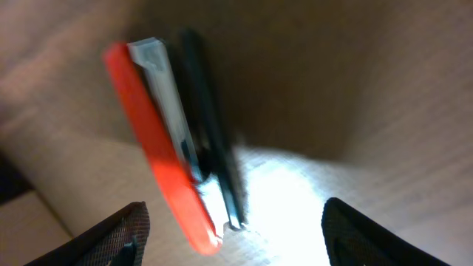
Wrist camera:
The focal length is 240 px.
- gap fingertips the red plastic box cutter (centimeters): 4.2
